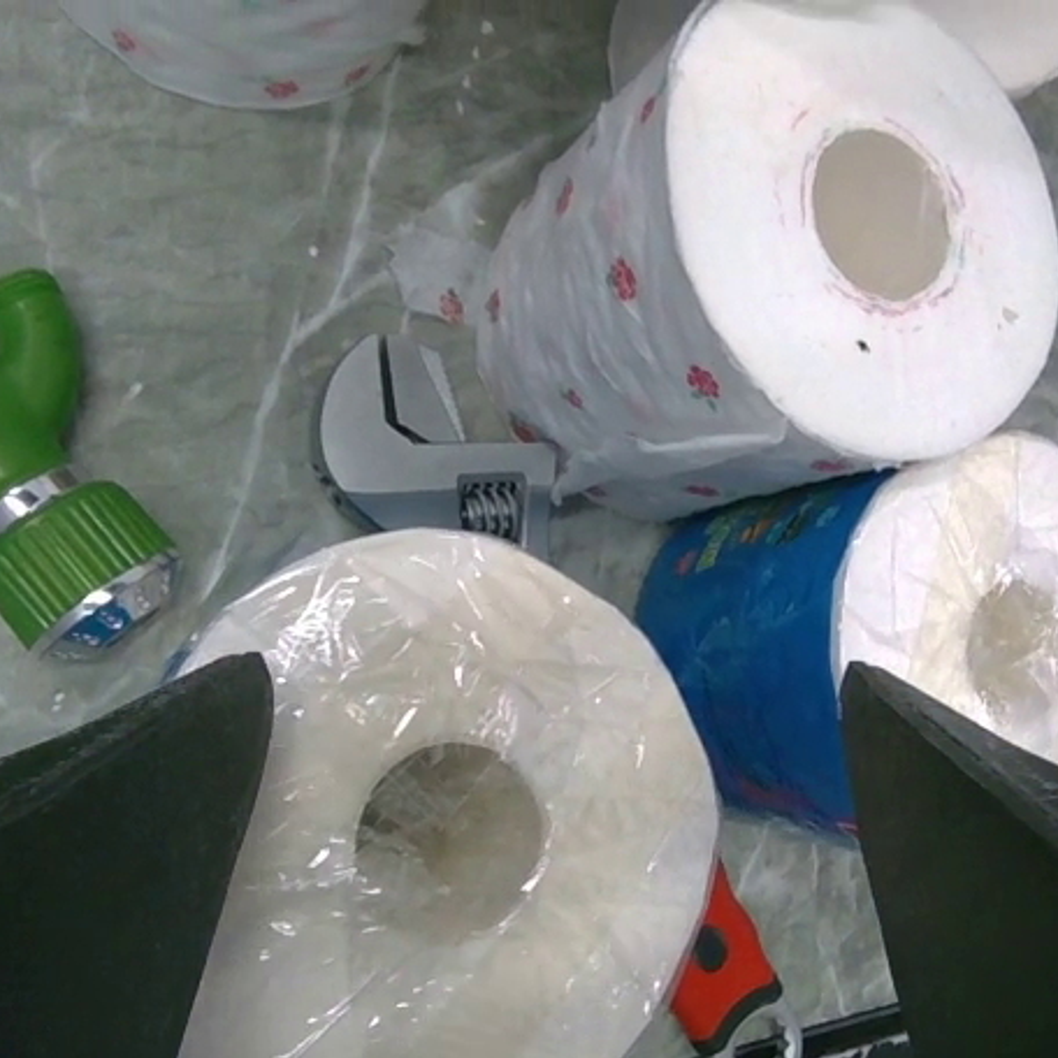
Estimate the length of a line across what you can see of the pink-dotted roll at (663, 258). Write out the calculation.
Actual span: about 15.9 cm
Opposite edges: (461, 306), (1039, 170)
Span in pixels = sqrt((1039 - 461)^2 + (306 - 170)^2) = 594 px
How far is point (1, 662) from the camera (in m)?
0.239
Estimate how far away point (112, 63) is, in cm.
26.1
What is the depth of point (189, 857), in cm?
12.0
